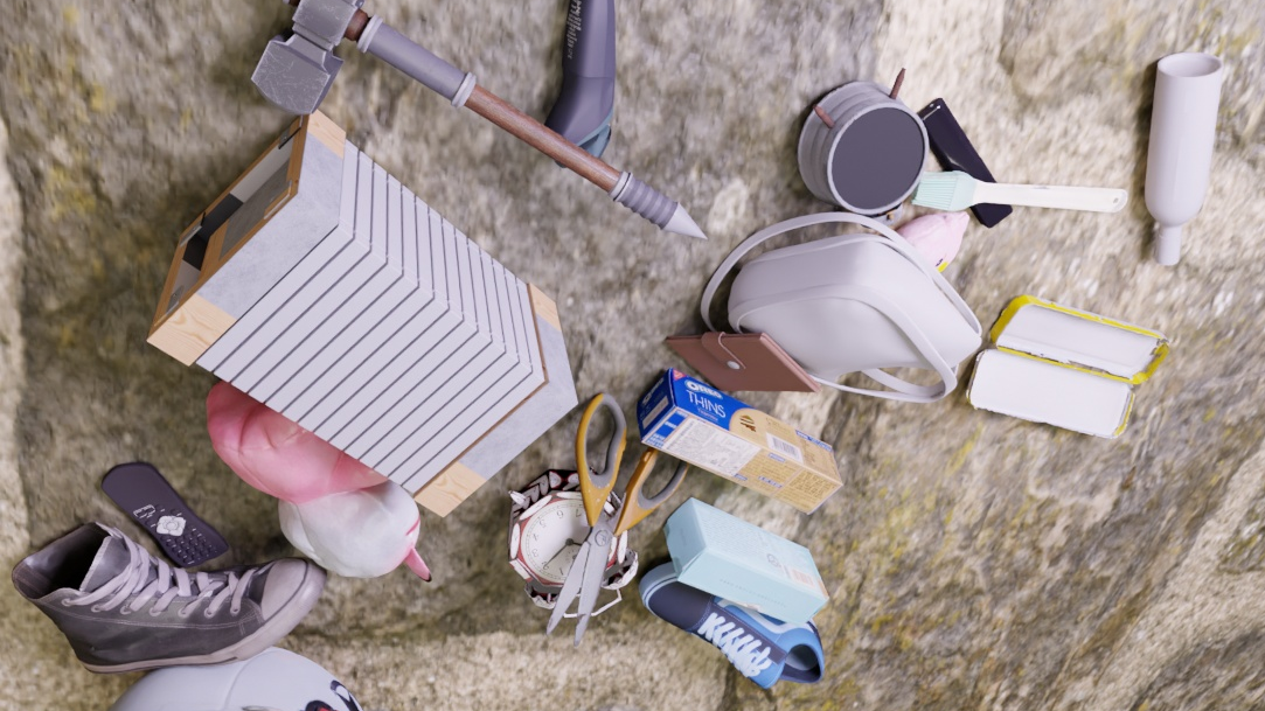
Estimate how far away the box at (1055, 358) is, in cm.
108.3
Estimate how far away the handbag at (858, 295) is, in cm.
93.5
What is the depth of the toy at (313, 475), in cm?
88.2
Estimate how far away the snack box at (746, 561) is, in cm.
109.4
